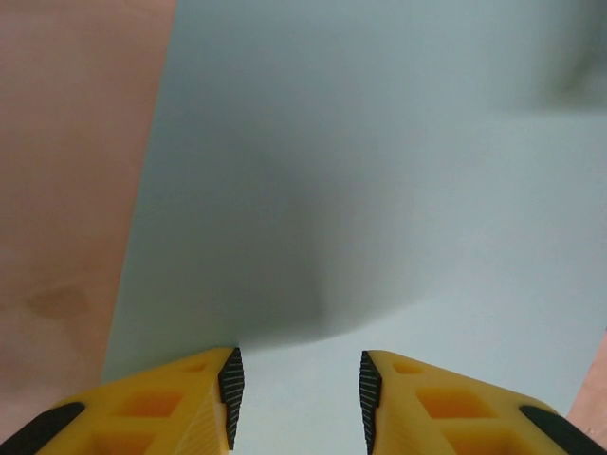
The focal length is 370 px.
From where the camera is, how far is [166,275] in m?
0.079

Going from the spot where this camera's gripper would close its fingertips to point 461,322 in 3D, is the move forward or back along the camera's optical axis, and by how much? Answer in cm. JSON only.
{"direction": "forward", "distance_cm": 2.9}

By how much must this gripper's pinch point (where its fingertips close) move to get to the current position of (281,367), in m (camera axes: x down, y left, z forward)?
(0.002, 0.005, 0.006)

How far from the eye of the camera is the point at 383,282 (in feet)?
0.340

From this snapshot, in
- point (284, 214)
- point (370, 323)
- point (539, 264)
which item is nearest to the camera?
point (284, 214)

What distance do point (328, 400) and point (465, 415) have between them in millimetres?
50

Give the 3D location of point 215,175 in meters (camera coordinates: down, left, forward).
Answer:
(-0.011, 0.017, 0.076)

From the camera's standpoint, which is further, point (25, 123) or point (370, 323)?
point (370, 323)

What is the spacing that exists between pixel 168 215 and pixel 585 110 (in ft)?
0.405

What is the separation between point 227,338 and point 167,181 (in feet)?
0.134

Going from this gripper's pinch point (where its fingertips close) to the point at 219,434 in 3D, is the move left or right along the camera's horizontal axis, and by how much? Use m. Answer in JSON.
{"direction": "left", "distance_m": 0.017}

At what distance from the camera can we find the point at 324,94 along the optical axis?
7.9 centimetres

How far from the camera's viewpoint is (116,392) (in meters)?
0.068

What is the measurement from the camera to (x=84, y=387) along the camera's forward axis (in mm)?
80

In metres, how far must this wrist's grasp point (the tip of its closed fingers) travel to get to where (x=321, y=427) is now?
0.034

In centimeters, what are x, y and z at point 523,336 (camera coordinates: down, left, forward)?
(4.0, -8.6, 14.0)

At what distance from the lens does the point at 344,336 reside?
0.105 m

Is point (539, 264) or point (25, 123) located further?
point (539, 264)

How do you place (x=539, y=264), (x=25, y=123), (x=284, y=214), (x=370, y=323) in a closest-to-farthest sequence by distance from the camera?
(x=25, y=123) < (x=284, y=214) < (x=370, y=323) < (x=539, y=264)

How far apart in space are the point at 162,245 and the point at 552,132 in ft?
0.371

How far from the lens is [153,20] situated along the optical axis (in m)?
0.063

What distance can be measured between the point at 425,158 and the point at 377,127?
17 millimetres

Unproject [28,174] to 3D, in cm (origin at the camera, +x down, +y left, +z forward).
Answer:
(-1.0, 4.6, 6.4)

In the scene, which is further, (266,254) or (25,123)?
(266,254)

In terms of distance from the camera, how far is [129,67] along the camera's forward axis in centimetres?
6.4

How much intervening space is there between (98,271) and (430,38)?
87 millimetres

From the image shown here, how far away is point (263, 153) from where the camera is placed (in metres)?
0.078
